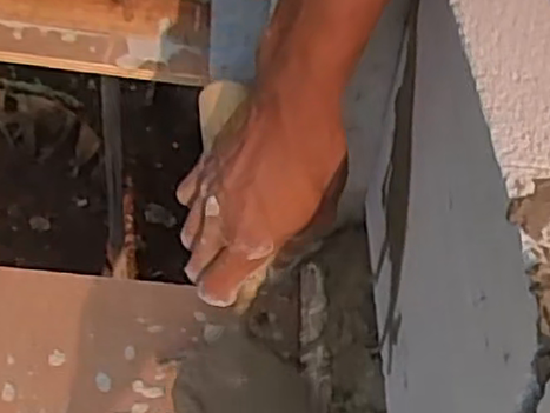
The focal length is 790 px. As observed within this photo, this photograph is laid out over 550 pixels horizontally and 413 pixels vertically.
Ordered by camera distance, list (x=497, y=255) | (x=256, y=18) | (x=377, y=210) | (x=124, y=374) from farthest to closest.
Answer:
(x=256, y=18)
(x=124, y=374)
(x=377, y=210)
(x=497, y=255)

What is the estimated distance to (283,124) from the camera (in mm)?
425

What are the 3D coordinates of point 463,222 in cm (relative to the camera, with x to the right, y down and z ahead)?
(7.8, 0.7, 31.9)

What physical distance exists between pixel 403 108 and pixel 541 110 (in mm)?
147

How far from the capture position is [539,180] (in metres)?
0.283

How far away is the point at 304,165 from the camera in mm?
437

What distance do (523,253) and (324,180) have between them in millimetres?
197

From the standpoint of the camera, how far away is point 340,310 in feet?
1.663

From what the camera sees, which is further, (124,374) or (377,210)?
(124,374)

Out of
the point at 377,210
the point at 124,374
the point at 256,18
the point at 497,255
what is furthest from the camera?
the point at 256,18

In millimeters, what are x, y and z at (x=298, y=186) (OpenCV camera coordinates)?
(14, -11, 441)

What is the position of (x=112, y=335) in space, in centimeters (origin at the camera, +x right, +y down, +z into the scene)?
(-11.9, 9.6, 59.0)

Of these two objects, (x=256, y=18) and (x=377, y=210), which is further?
(x=256, y=18)

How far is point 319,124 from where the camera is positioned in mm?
427

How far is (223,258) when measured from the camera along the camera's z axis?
1.514ft

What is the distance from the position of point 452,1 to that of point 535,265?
17.4 cm

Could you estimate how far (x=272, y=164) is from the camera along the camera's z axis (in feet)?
1.423

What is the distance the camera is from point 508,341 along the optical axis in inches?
10.38

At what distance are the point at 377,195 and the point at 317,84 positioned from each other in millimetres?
127

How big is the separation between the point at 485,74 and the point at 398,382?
17.3 centimetres

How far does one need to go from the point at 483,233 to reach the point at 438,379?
80 mm

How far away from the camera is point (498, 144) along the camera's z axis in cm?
29.8
